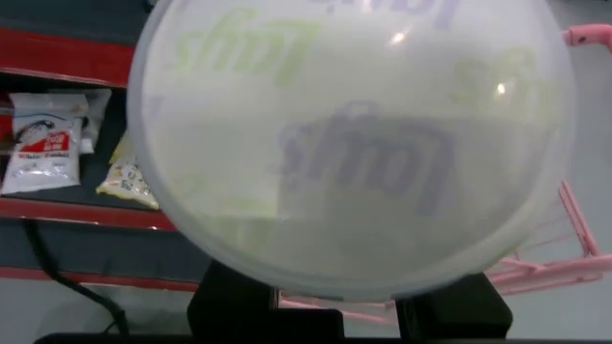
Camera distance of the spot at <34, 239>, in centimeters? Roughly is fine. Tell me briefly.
The spot at <34, 239> has a depth from the camera of 97 centimeters.
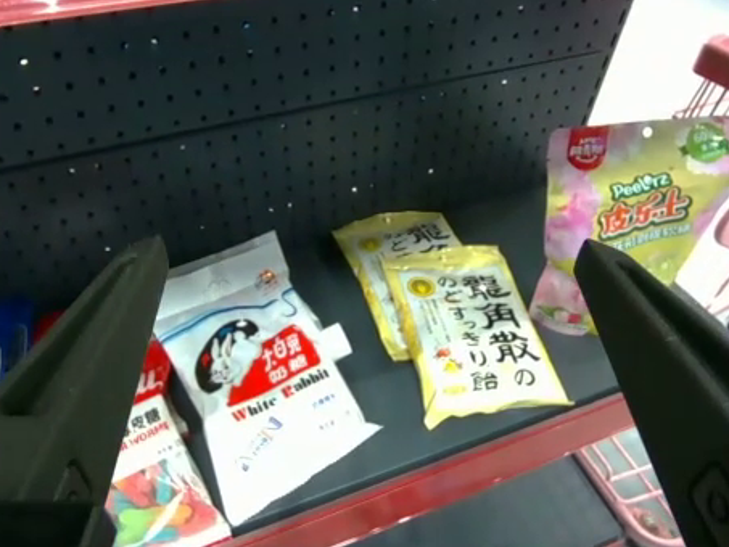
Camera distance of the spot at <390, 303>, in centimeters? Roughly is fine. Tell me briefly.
The spot at <390, 303> has a depth from the camera of 53 centimeters.
